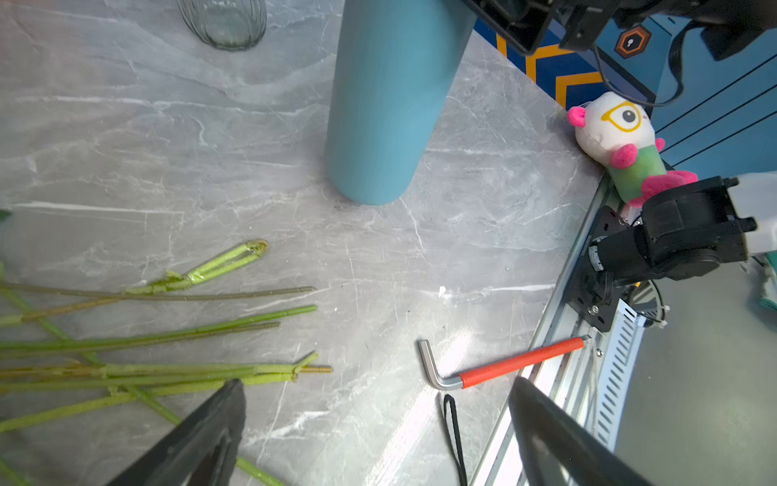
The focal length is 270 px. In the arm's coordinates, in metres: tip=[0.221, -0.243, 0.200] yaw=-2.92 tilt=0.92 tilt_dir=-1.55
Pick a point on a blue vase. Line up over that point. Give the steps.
Blue vase: at (403, 39)
Going straight down, the gripper lands at: (325, 380)
Error right in the image: about 0.014 m
Error up in the image: about 0.173 m
Image right, in the arm's axes = (cos(yaw), sin(yaw)) = (cos(-2.92), sin(-2.92)) = (-0.976, -0.220)
Image up, in the arm's axes = (-sin(yaw), cos(yaw)) = (0.220, -0.976)
Move = error right * image right + error up * image up = 0.014 * (-0.976, -0.220) + 0.173 * (0.220, -0.976) = (0.024, -0.172) m
New position = tip + move = (0.221, -0.243) + (0.024, -0.172) = (0.245, -0.415) m
Length of the move = sqrt(0.024^2 + (-0.172)^2) = 0.174 m
Lined up before the move (within 0.02 m)? 0.174 >= 0.02, so no
